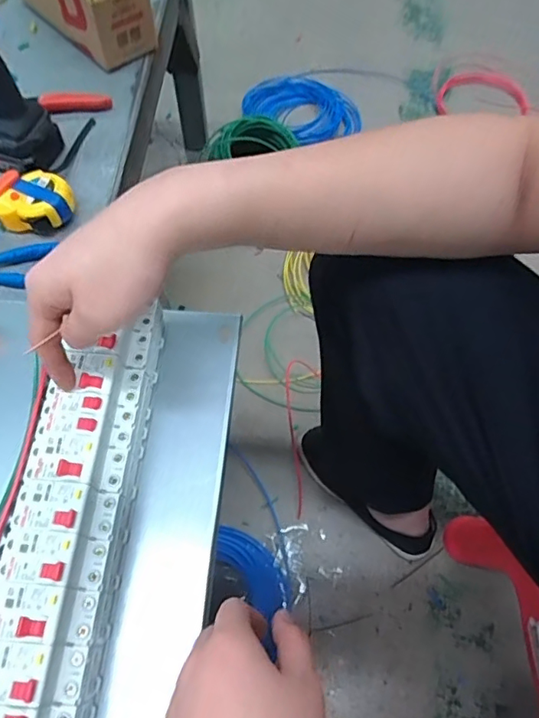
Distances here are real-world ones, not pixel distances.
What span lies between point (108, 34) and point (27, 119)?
0.601 feet

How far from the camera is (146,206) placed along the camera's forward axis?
1.070ft

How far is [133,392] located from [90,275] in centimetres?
13.5

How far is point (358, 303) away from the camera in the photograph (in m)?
0.425

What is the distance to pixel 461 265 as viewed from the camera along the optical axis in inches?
16.34

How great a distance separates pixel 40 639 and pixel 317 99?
1479mm

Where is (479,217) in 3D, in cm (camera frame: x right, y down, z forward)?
(14.4, -9.4, 36.8)

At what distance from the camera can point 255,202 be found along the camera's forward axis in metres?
0.339

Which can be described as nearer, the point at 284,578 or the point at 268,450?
the point at 284,578

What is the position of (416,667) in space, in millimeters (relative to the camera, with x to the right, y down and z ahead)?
(224, 480, 756)

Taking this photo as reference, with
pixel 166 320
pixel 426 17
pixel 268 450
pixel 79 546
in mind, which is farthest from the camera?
pixel 426 17

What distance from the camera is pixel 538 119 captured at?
14.45 inches

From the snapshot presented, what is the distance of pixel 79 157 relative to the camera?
0.671 metres

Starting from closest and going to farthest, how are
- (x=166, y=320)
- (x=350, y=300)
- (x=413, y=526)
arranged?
(x=350, y=300) → (x=166, y=320) → (x=413, y=526)

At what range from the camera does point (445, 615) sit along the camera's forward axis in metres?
0.794

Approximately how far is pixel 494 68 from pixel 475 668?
1584mm

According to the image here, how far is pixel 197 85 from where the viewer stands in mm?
1199

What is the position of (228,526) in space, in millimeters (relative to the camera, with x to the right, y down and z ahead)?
(-72, 291, 855)

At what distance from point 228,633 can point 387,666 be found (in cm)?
59.7

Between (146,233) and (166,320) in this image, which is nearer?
(146,233)

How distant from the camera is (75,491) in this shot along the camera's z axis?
0.368 metres

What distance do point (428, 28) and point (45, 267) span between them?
1.828 metres

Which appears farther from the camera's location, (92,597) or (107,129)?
(107,129)
